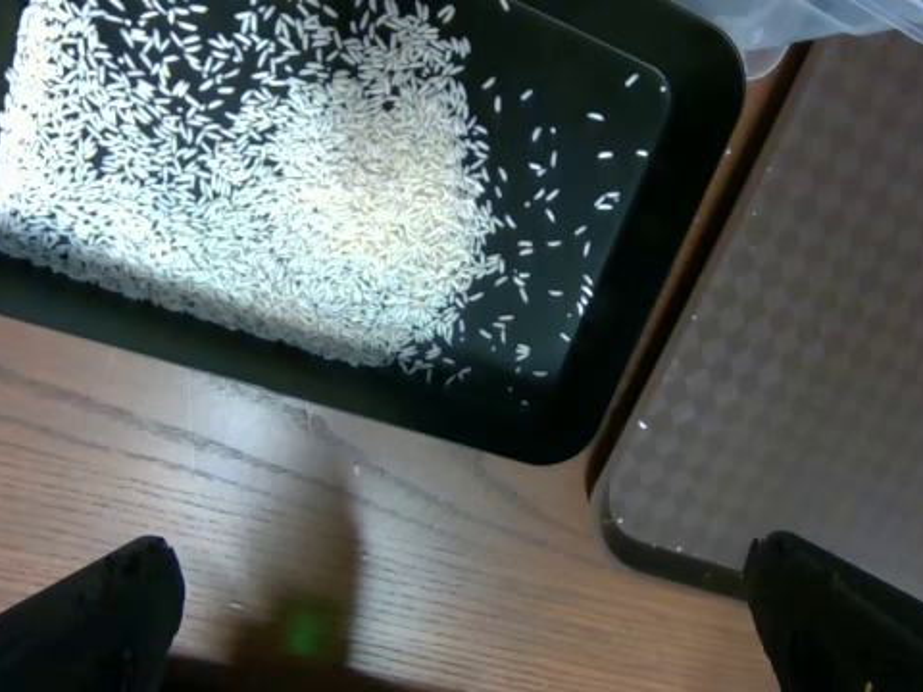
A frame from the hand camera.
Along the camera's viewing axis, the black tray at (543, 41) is 25.8 centimeters out.
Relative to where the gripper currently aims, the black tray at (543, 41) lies 3.5 centimeters right and 7.3 centimeters up.
